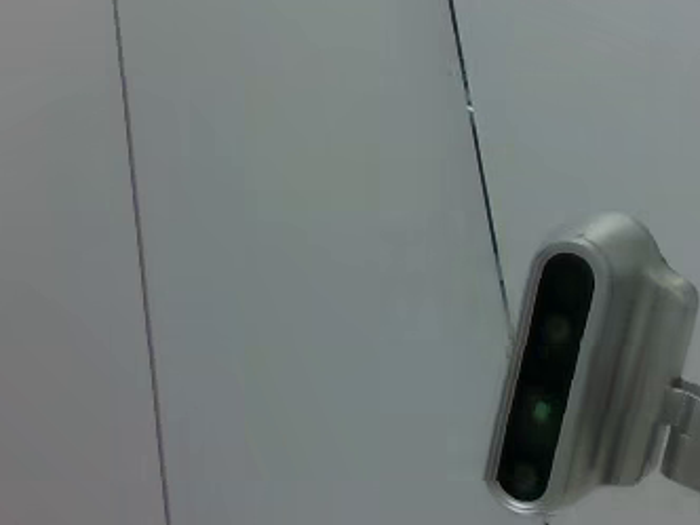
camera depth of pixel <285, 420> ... 76.6 cm
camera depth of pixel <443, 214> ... 97.6 cm
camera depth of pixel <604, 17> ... 95.7 cm
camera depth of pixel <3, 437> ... 58.3 cm
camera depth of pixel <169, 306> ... 69.9 cm
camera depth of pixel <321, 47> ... 87.4 cm
